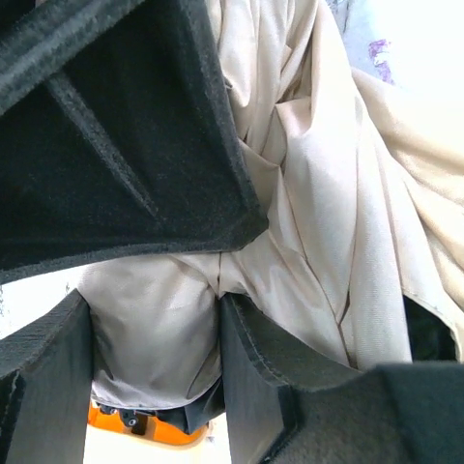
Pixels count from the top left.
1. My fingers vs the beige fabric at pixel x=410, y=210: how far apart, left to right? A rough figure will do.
right by 68 mm
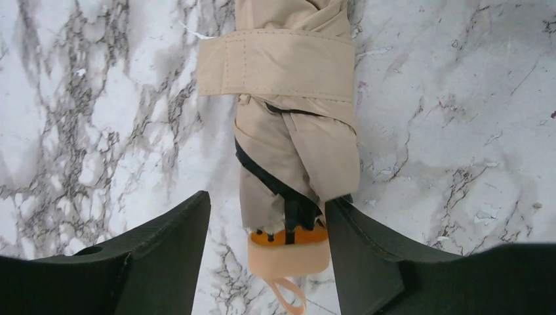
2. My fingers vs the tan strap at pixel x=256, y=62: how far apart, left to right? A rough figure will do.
left by 4 mm
